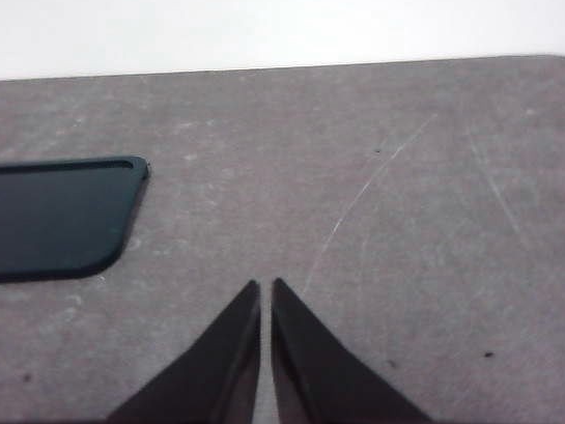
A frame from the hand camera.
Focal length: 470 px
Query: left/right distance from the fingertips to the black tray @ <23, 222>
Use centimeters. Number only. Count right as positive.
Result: -19.0
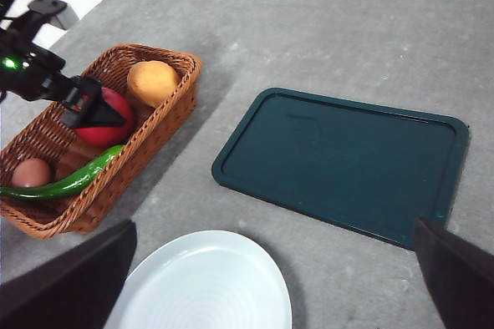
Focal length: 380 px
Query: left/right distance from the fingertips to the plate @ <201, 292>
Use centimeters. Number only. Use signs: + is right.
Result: -7.1
